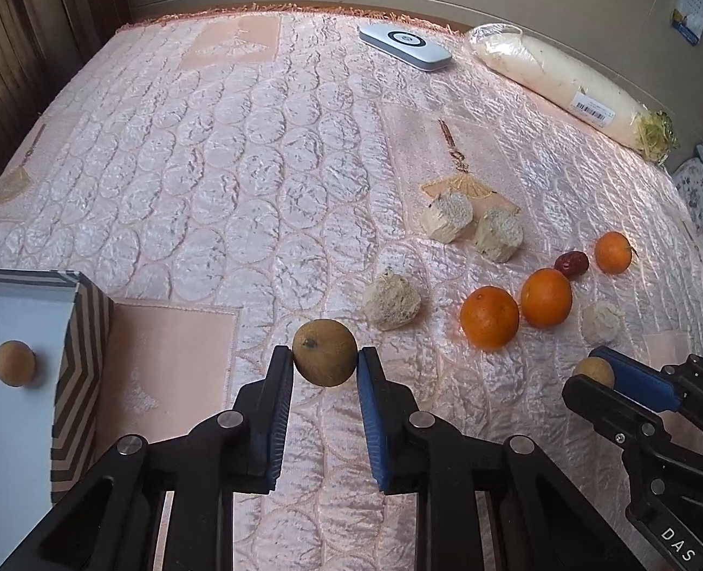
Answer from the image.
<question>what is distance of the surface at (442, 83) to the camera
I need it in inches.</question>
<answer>Around 11.1 in.</answer>
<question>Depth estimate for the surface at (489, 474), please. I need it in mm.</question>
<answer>Around 67 mm.</answer>
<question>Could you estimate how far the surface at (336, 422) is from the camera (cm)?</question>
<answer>Around 14.5 cm.</answer>
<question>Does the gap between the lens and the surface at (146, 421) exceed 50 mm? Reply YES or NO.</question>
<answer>YES.</answer>
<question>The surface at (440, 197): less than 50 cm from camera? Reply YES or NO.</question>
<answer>YES.</answer>
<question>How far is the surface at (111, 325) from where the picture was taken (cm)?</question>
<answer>Around 14.4 cm.</answer>
